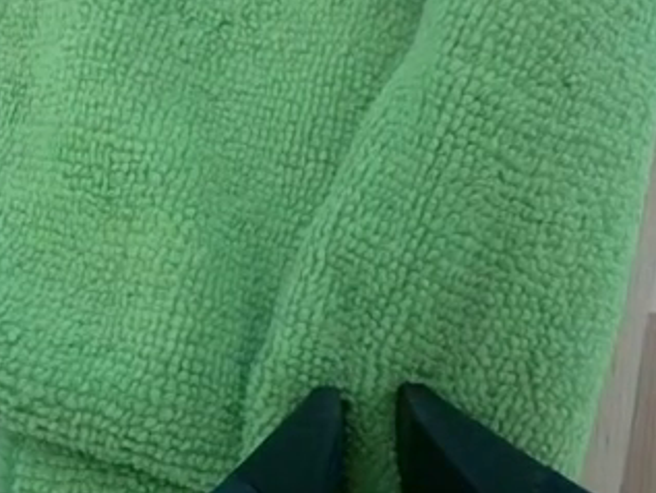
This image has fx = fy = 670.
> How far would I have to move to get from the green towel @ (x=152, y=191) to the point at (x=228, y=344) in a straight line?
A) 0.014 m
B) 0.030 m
B)
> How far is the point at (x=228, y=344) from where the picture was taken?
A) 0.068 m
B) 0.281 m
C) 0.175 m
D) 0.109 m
D)
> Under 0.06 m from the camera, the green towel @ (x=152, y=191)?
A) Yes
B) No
B)
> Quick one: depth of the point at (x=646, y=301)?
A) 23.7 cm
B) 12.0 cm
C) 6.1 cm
B)
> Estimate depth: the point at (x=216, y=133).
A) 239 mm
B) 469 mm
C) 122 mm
C)
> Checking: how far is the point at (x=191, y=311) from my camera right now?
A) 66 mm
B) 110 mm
B)
